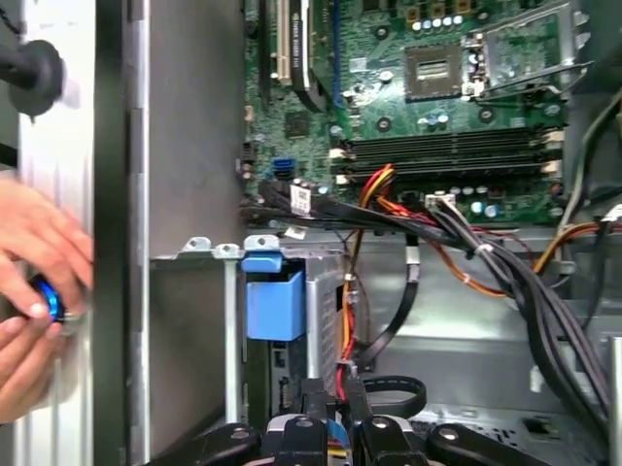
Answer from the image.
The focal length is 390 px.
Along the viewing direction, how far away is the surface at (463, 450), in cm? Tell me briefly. Around 10 cm.
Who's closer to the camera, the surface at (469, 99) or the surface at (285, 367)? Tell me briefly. The surface at (285, 367), I think.
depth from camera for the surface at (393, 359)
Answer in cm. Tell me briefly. Roughly 31 cm.
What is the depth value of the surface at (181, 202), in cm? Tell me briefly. I'd say 25 cm.
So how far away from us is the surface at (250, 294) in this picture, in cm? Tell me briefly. Approximately 18 cm.
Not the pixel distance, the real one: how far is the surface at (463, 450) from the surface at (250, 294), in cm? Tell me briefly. About 11 cm, straight-line.
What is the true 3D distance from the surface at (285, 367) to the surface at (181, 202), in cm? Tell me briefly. approx 13 cm
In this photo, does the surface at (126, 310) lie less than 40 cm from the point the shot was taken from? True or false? true
